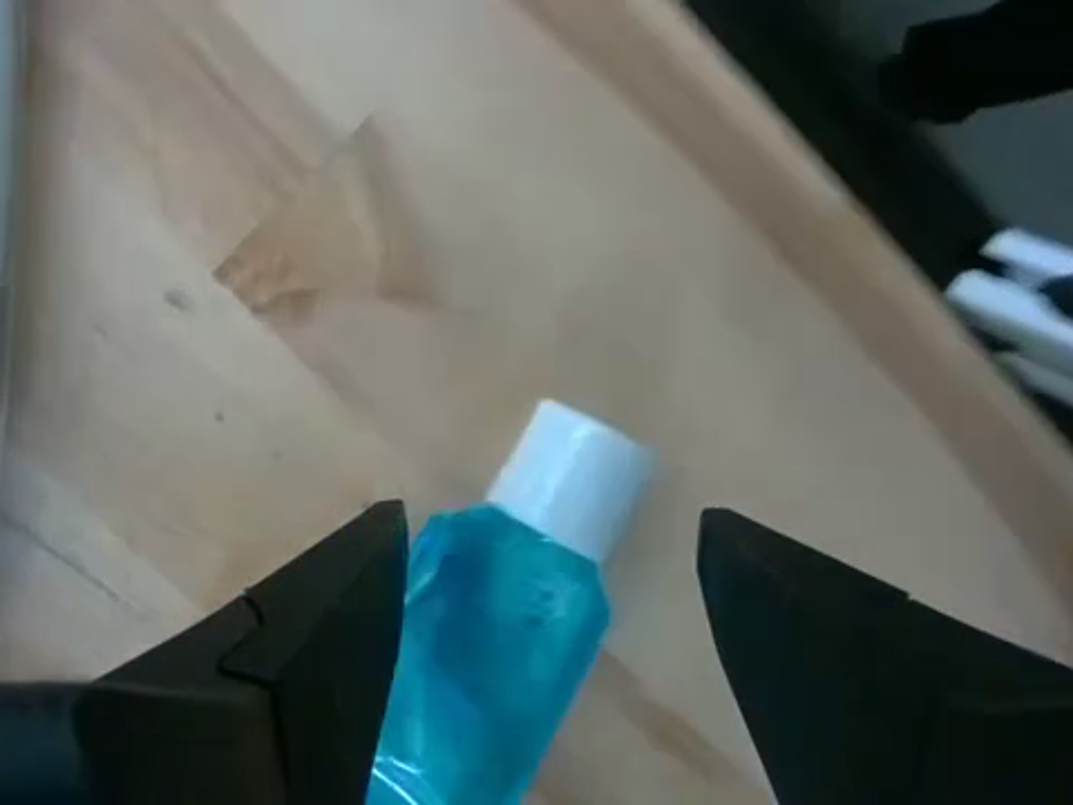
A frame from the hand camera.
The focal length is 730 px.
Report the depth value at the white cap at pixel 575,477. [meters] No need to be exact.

Roughly 0.13 m.

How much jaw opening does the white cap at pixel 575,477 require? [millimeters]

Looks like 24 mm.

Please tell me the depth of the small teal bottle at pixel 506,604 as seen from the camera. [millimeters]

Somewhere near 119 mm.

